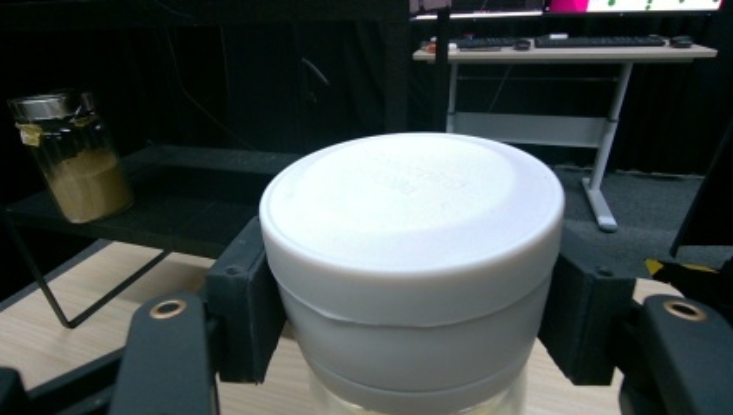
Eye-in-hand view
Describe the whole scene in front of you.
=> Your gripper's two dark fingers are on either side of a container with a large white lid, above a light wood-grain surface. To the left, a glass jar of brownish contents stands on a low black shelf. In the background there is a desk with keyboards and screens against dark curtains.
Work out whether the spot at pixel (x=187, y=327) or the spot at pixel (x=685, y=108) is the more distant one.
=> The spot at pixel (x=685, y=108).
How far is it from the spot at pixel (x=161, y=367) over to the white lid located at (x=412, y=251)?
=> About 40 mm.
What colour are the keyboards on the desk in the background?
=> The keyboards are black.
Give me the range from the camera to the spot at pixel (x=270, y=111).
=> About 1829 mm.
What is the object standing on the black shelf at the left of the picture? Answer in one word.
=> Jar
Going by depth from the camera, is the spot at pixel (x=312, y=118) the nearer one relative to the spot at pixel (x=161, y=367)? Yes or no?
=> No.
